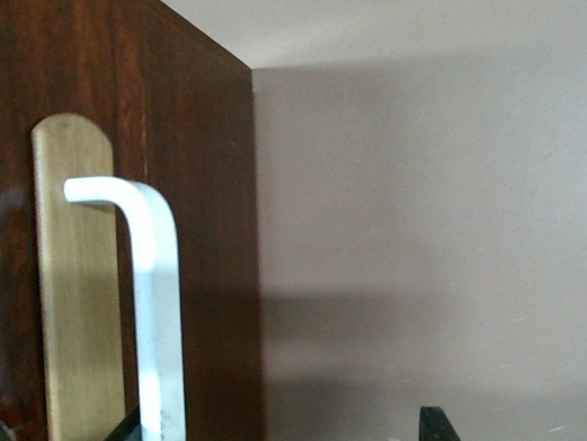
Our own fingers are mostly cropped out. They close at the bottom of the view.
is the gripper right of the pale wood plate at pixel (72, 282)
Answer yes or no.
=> yes
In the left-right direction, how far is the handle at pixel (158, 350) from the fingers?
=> Maybe 35 mm to the left.
